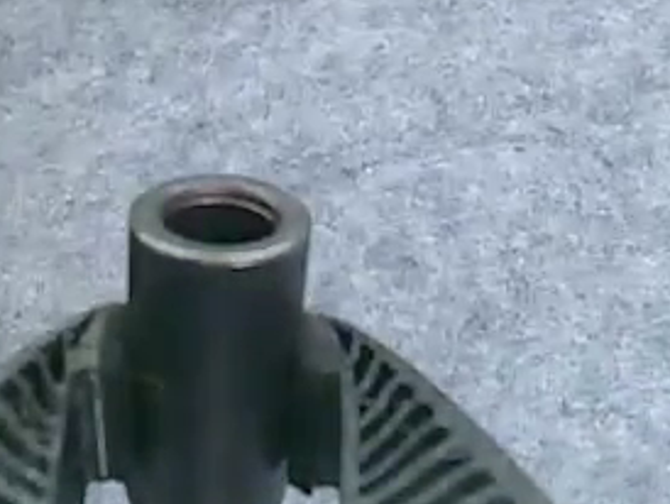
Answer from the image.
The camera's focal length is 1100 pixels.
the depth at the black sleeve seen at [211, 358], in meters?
0.112 meters from the camera.
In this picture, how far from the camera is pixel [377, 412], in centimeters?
10.8 centimeters or so.
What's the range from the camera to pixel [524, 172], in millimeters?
Its depth is about 240 millimeters.
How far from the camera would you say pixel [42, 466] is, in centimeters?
Depth: 10.2 centimeters.
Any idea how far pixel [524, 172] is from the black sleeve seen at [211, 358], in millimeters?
Straight line: 142 millimeters.
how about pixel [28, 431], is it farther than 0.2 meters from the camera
no
